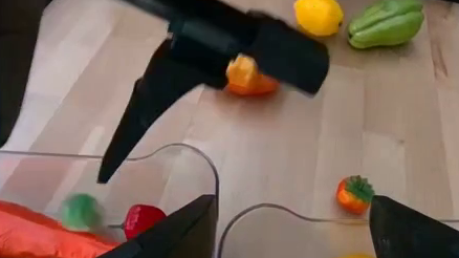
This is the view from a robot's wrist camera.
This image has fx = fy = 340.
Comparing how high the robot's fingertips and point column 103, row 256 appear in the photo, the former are higher.
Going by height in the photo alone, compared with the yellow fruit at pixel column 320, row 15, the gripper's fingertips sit lower.
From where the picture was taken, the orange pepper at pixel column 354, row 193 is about 30.9 cm away.
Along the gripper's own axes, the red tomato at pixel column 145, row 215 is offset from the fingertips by 10.8 cm left, 8.7 cm down and 14.1 cm forward.
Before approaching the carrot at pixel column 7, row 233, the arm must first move 20.0 cm left and 8.7 cm down.
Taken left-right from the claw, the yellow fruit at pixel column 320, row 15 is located 5.6 cm right.
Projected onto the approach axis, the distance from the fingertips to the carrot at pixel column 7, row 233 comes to 11.3 cm.
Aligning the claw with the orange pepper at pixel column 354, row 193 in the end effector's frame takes 7.0 cm right and 8.8 cm down.
